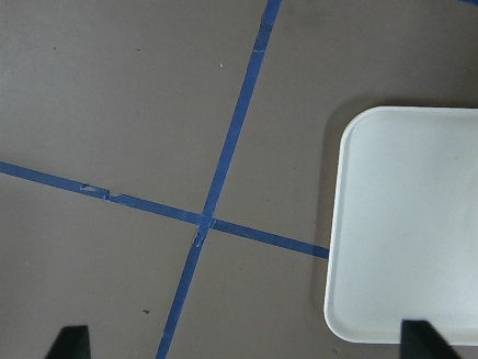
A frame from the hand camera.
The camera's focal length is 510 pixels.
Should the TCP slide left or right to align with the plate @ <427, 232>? right
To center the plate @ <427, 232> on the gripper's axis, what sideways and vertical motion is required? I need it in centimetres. right: 18.3, then down: 4.7
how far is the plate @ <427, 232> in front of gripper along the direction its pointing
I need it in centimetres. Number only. 28.5
